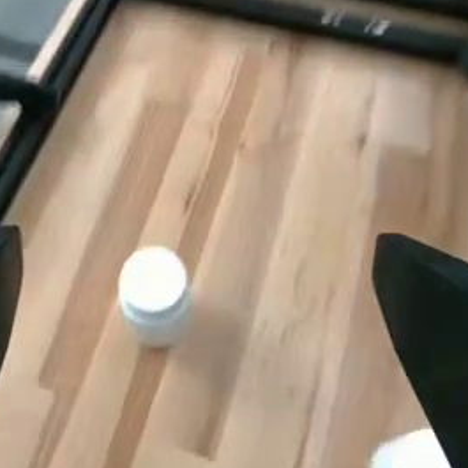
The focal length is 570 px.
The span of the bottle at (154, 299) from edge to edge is 0.04 meters.
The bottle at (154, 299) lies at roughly 0.30 meters from the camera.
